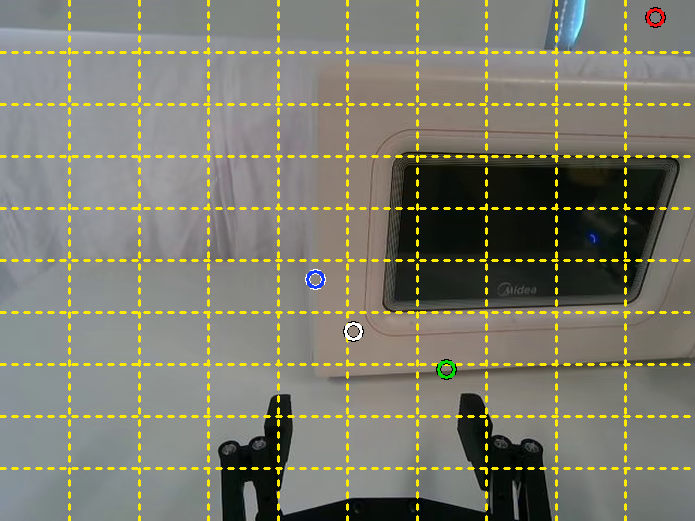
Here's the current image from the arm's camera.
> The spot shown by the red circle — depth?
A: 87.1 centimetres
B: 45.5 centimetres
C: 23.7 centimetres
A
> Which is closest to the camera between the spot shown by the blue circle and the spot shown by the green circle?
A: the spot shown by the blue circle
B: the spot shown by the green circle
A
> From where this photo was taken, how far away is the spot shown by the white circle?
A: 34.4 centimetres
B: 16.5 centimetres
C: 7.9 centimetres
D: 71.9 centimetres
A
